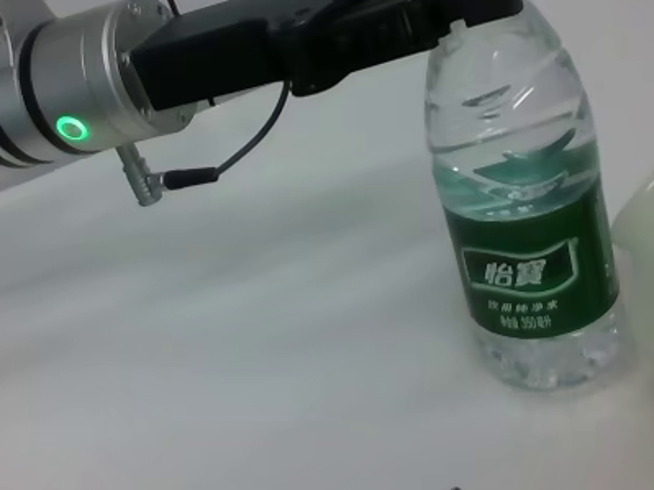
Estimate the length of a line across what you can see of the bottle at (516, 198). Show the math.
Real size ≈ 5.4 cm
Edges: (446, 212), (599, 182)
Size in the image = √((599 − 446)² + (212 − 182)²) = 156 px
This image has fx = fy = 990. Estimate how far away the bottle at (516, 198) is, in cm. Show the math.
Depth = focal length × real size ÷ size in the image = 990 × 5.4 ÷ 156 = 34.3 cm
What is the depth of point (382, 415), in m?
0.415
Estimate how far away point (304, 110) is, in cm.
70.5
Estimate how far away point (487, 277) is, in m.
0.364
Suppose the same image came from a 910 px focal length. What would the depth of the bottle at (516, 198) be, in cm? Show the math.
Depth = focal length × real size ÷ size in the image = 910 × 5.4 ÷ 156 = 31.5 cm
